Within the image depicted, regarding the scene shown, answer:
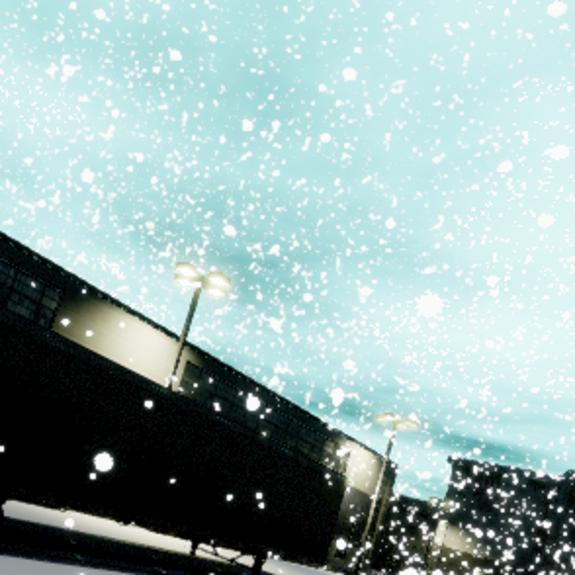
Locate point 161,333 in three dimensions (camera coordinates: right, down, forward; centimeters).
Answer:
(-523, 193, 2531)

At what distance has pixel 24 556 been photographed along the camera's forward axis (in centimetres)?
978

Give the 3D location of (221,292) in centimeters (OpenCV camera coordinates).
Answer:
(-271, 31, 2499)

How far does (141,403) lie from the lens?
39.6ft

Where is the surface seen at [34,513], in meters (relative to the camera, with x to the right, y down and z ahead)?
(-6.50, 5.78, 14.52)

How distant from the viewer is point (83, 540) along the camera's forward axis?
40.6 ft

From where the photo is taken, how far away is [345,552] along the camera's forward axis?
38668 millimetres

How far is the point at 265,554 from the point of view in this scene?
16.1 m

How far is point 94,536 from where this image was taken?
45.2 ft

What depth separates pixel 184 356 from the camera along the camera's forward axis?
26.5 metres

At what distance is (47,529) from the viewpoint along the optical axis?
1241cm

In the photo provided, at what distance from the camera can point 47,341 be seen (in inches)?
400
